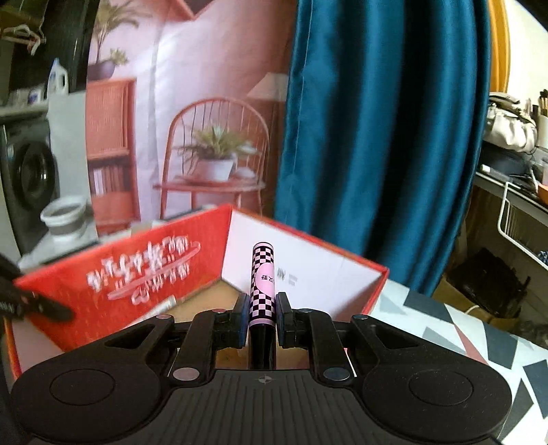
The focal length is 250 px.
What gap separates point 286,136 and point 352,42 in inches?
9.03

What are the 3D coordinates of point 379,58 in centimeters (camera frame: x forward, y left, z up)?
(33.0, -20.7, 31.7)

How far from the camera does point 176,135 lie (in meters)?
0.907

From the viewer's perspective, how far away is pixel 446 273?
29.38 inches

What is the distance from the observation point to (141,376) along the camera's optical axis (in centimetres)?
5.2

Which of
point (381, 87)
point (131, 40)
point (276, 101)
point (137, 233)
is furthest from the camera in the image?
point (276, 101)

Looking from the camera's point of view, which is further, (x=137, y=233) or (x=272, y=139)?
(x=272, y=139)

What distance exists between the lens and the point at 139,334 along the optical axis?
0.075 m

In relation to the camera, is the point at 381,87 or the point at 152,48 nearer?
the point at 381,87

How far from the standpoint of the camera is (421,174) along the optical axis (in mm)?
429

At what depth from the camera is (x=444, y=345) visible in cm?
30.9

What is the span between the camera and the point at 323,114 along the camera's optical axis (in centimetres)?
43.0

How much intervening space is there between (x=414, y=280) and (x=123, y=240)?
64.4 centimetres

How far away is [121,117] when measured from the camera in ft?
2.584

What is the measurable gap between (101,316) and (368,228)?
0.499 metres

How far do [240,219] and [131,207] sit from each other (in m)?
0.791

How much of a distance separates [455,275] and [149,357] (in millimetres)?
988

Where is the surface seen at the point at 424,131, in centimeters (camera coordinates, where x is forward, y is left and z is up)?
(39.7, -32.1, 21.2)

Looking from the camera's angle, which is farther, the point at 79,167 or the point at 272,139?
the point at 79,167

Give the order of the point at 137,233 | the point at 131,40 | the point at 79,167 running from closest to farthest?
the point at 137,233 < the point at 131,40 < the point at 79,167

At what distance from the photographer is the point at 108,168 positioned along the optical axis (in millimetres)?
854

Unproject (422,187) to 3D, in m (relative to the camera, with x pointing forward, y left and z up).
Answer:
(0.437, -0.324, 0.105)

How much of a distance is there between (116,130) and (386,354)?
1051 millimetres
